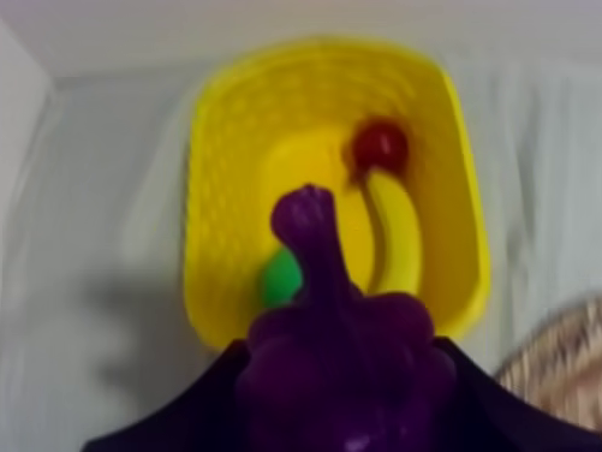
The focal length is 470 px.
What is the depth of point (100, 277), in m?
0.408
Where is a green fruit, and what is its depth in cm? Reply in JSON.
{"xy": [282, 271], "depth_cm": 34.8}
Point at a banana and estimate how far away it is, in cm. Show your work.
Position in the image: (398, 278)
Edges: (379, 232), (420, 230)
Size in the image = √((420 - 379)² + (232 - 230)²) = 41 px
Real size ≈ 3.3 cm
Depth = focal length × real size / size in the image = 470 × 3.3 / 41 = 37.8 cm
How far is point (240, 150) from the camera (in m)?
0.390
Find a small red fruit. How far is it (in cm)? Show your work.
Position in the image: (381, 138)
Edges: (352, 144), (407, 147)
Size in the image = √((407 - 352)² + (147 - 144)²) = 55 px
Real size ≈ 4.8 cm
Depth = focal length × real size / size in the image = 470 × 4.8 / 55 = 41.0 cm
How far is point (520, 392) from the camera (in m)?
0.351
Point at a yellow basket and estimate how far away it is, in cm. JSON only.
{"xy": [285, 103], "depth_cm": 39.8}
